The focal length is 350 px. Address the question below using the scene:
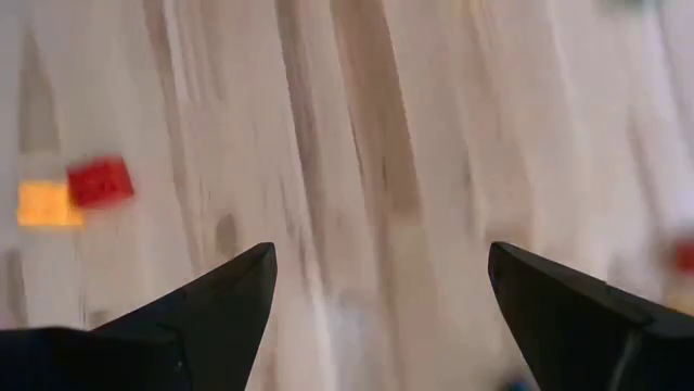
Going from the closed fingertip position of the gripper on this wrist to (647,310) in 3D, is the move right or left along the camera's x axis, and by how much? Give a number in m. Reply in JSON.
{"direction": "right", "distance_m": 0.043}

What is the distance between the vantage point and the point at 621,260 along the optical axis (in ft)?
0.91

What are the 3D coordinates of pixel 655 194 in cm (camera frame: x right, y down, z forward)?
(24.4, -0.1, 28.2)

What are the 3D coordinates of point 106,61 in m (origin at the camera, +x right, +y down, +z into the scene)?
(-0.197, -0.107, 0.278)

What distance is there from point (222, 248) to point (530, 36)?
0.30 m

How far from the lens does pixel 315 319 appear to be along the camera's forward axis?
268 mm

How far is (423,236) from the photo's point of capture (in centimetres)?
27.5

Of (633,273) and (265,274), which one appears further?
(633,273)

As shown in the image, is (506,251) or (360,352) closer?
(506,251)

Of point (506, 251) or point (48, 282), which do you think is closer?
point (506, 251)

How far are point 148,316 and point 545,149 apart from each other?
0.30 metres

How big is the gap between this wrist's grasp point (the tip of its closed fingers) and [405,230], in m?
0.17

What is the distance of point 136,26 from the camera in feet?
0.92

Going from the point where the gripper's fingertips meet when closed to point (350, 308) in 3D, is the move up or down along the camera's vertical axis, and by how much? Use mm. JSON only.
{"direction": "down", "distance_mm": 68}

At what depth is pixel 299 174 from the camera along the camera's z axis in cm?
27.6

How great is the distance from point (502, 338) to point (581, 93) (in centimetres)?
20.7

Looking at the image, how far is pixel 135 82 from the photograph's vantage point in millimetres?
278

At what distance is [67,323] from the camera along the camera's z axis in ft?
0.86

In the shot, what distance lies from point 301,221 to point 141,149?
0.14m

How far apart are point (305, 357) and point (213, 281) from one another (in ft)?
0.70

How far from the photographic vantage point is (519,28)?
289 mm

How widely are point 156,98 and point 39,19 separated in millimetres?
114

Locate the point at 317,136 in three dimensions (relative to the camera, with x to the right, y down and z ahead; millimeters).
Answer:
(-29, -47, 279)

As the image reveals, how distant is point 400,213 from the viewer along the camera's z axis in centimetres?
27.6

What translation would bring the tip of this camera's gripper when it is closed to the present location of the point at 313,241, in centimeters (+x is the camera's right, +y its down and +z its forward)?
(-4.1, 1.7, 16.3)
